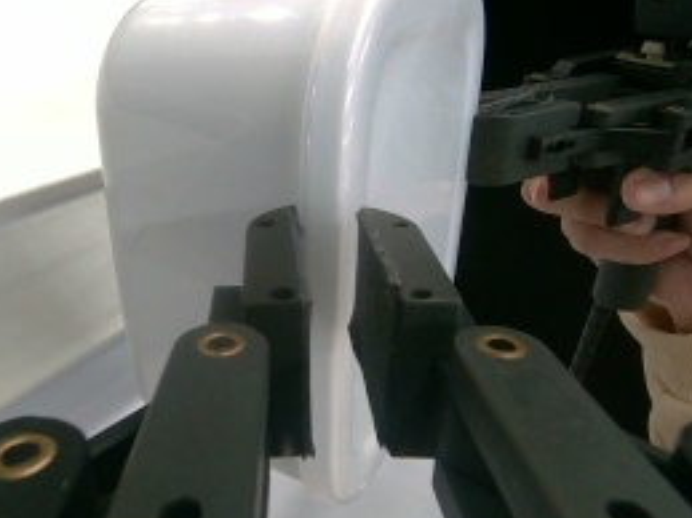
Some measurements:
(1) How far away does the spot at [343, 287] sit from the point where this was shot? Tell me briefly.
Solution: The camera is separated from the spot at [343, 287] by 5.3 inches.
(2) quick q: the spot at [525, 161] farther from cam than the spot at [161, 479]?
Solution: yes
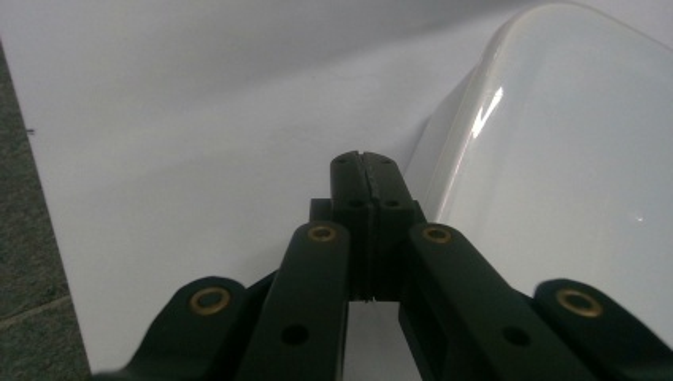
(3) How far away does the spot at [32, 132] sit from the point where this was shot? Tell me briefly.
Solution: The camera is separated from the spot at [32, 132] by 5.2 inches.
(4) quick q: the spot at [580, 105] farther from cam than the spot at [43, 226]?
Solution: no
